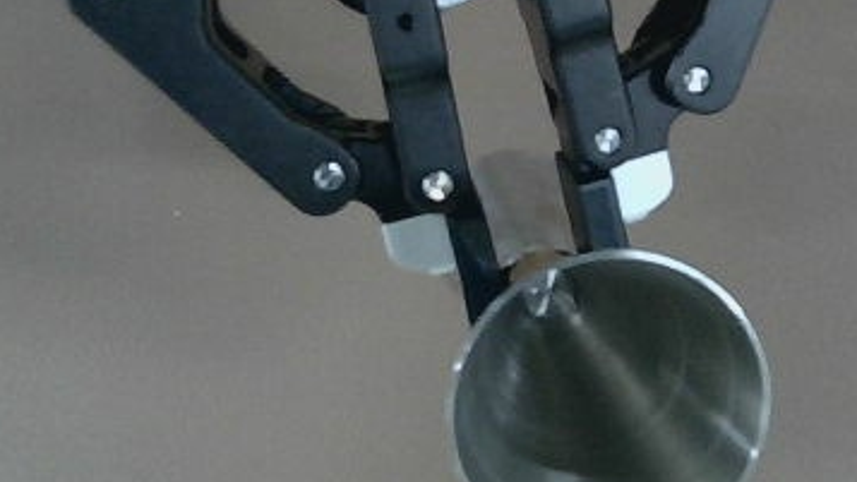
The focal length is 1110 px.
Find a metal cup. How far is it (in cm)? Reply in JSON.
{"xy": [615, 377], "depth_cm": 19.9}
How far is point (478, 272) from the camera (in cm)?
21.3
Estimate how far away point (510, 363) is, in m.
0.198
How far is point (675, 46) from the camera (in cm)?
20.4
